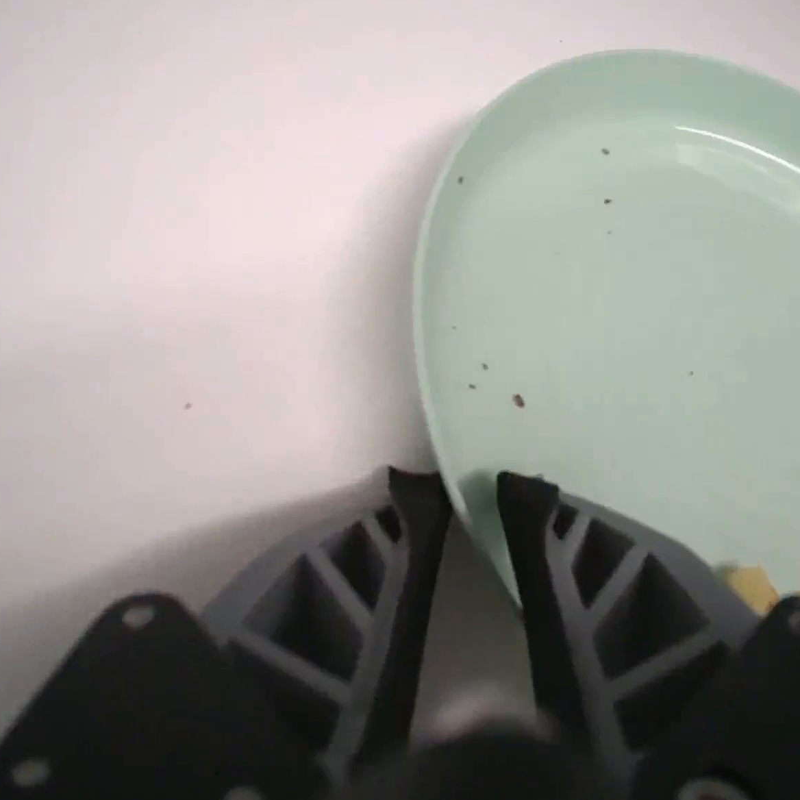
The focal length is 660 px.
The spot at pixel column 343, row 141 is 0.0 centimeters above the table.
